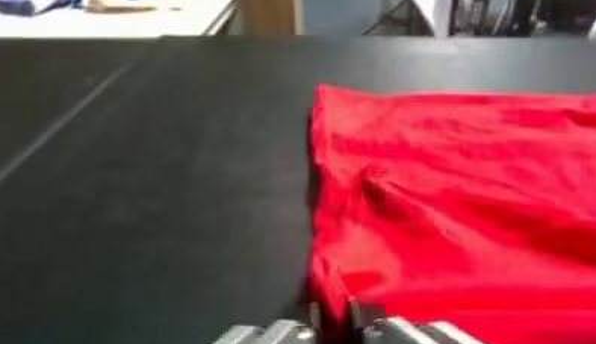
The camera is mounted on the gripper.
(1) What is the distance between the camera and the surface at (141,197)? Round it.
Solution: 13 inches
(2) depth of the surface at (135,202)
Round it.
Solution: 13 inches
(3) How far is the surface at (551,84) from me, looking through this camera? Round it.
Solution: 20 inches
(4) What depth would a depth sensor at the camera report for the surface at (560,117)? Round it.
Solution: 16 inches
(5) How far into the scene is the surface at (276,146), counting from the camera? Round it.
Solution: 16 inches
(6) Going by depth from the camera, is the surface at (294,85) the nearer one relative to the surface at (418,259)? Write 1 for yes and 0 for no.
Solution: 0
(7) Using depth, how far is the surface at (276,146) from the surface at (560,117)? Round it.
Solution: 10 inches
